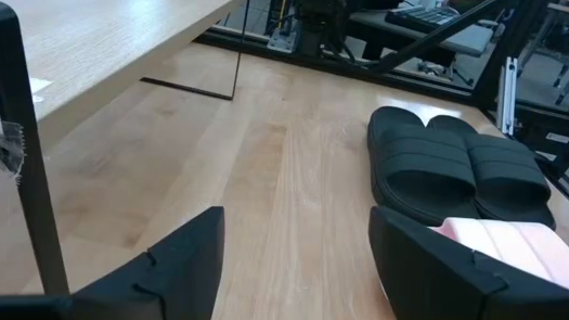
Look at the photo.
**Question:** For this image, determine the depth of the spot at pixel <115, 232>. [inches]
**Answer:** That's 10.1 inches.

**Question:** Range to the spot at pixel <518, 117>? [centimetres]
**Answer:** Somewhere near 70.0 centimetres.

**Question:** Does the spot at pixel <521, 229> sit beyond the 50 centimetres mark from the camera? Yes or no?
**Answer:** No.

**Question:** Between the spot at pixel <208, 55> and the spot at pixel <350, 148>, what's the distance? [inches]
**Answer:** 13.3 inches or so.

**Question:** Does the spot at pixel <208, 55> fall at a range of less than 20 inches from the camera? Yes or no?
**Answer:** No.

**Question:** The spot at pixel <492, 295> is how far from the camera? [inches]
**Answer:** Looks like 2.3 inches.

